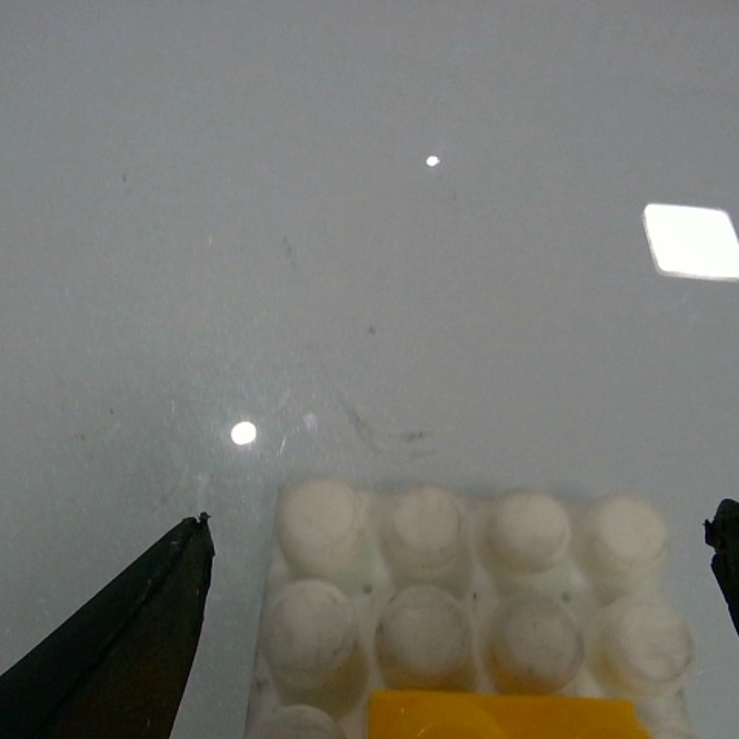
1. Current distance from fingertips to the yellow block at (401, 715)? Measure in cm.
About 5 cm
